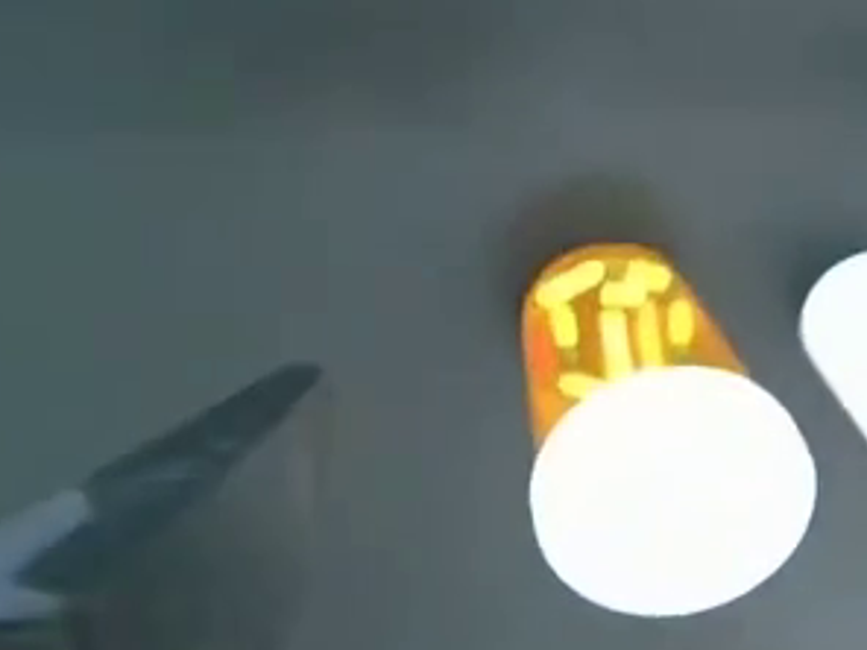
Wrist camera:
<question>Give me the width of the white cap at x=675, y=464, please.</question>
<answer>Best guess: 4.6 cm.</answer>
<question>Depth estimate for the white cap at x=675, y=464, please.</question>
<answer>Depth: 15.3 cm.</answer>
